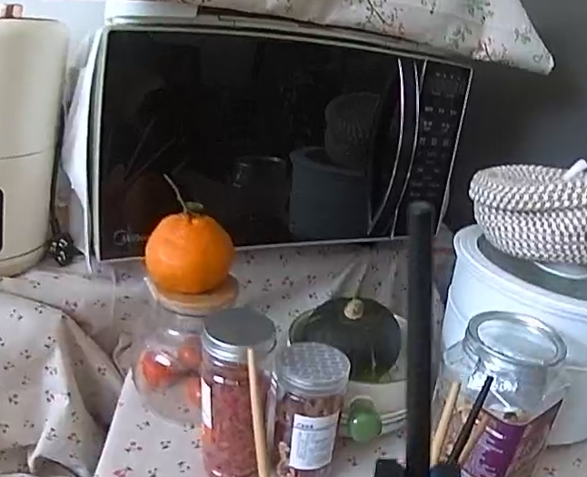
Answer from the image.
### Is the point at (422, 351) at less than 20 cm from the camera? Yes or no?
yes

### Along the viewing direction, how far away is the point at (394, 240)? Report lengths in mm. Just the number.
790

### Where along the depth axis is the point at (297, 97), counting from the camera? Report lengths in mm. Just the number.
602

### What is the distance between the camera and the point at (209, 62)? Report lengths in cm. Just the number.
54.6

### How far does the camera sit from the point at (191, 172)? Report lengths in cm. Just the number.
58.6

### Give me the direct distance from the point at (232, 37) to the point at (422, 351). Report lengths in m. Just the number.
0.485

